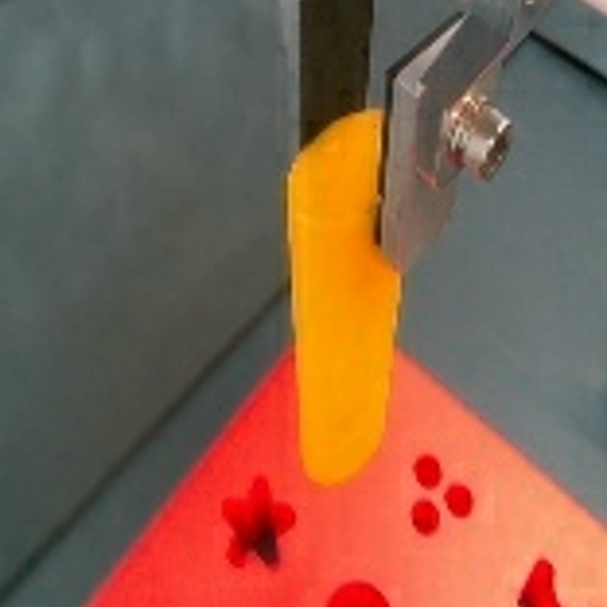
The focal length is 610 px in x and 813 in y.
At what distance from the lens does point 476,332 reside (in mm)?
431

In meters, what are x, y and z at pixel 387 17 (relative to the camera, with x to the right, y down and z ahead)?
(0.068, -0.173, 0.490)

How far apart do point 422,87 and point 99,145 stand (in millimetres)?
312

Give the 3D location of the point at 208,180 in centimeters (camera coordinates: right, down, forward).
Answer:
(-6.4, -6.2, 41.5)

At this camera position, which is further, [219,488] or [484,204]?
[484,204]

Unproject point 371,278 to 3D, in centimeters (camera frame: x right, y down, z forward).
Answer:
(1.8, -0.5, 15.6)

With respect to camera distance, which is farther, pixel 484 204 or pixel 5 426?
pixel 484 204

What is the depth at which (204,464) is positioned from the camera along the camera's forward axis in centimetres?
33.6

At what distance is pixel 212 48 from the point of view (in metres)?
0.414

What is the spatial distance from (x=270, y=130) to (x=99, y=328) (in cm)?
15.8

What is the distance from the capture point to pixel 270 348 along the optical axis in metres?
0.430

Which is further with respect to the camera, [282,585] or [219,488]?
[219,488]

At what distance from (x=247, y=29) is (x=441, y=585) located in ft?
0.982

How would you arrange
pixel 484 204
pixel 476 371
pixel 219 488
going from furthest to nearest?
pixel 484 204, pixel 476 371, pixel 219 488

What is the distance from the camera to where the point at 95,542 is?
368mm

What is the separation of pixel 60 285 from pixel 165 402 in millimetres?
86

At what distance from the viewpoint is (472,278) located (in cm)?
45.3

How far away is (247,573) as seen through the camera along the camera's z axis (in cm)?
30.7

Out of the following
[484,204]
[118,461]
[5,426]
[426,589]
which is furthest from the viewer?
[484,204]

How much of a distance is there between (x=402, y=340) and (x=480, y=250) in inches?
3.55

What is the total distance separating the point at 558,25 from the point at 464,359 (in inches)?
11.84

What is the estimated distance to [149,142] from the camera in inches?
15.51

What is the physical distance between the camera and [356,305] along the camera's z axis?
16.1 cm
